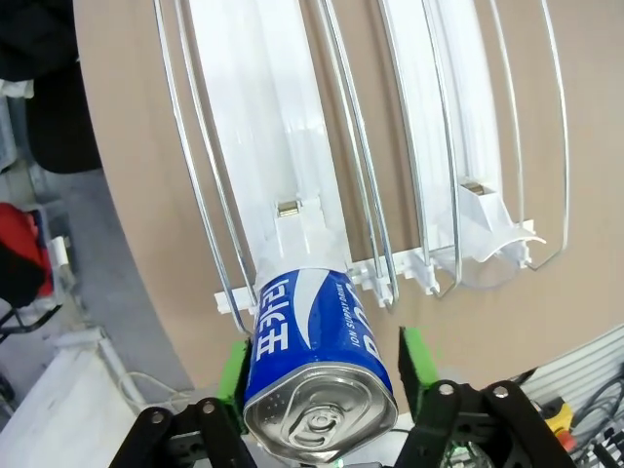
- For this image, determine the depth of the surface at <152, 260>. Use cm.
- approx. 23.0 cm
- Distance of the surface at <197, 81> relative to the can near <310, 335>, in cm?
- approx. 16.8 cm
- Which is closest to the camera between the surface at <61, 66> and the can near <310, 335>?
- the can near <310, 335>
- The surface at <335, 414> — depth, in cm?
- approx. 10.8 cm
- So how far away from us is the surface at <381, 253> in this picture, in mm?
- approx. 239 mm
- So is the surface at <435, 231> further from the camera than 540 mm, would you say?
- nope
